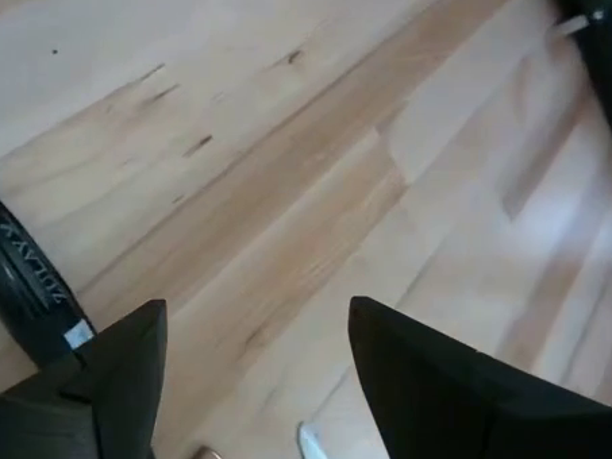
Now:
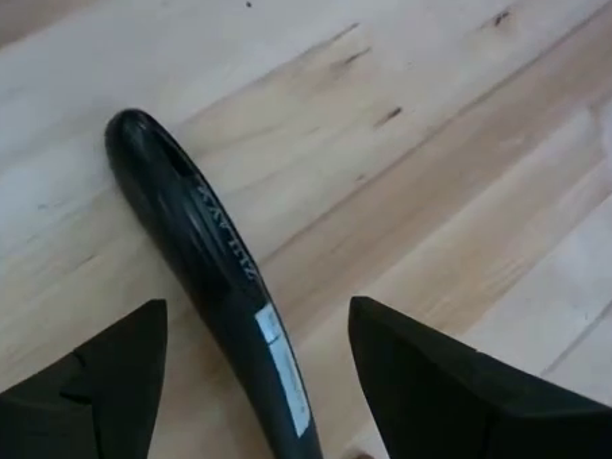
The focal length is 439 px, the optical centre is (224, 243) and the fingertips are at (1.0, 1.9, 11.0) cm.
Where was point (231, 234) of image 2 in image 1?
[39, 263]
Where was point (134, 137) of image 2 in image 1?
out of view
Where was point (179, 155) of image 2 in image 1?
out of view
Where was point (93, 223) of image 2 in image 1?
out of view
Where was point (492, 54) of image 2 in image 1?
[290, 85]
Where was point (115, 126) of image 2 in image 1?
out of view
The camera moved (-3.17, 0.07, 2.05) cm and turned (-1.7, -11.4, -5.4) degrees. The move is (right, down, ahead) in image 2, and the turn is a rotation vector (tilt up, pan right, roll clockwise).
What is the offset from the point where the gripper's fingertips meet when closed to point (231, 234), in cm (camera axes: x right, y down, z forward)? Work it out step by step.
In image 1: (39, 263)
Lens distortion: small
With the camera's turn undone = (39, 263) rotated by (1.7, 11.4, 5.4) degrees = (135, 237)
Disparity in x = 135 - 231 = -96 px
Pixels from centre = 135 - 224 = -89 px
Depth = (focal length * move right - pixels from centre * move ahead) / disparity = (439 * (-3.17) - (-89) * 2.05) / (-96) = (-1391.63 - (-182.45)) / (-96) = -1209.18 / (-96) = 12.6 cm
Right of the camera = (x - centre x) * depth / focal length = (231 - 224) * 12.6 / 439 = 0.2 cm
Down from the camera = (y - centre y) * depth / focal length = (234 - 243) * 12.6 / 439 = -0.3 cm
From the fingertips = (right, down, depth) - fingertips = (0.2, -0.3, 12.6) - (1.0, 1.9, 11.0) = (-0.8, -2.2, 1.6) cm
Is that point where the fingertips would close? no
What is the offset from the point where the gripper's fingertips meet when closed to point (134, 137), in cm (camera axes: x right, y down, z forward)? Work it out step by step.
In image 1: out of view, so can't triangulate
Estimated depth: about 12.1 cm
Right of the camera = (x - centre x) * depth / focal length = (134 - 224) * 12.1 / 439 = -2.5 cm
Down from the camera = (y - centre y) * depth / focal length = (137 - 243) * 12.1 / 439 = -2.9 cm
From the fingertips = (right, down, depth) - fingertips = (-2.5, -2.9, 12.1) - (1.0, 1.9, 11.0) = (-3.5, -4.8, 1.1) cm
Is that point where the fingertips would close? no
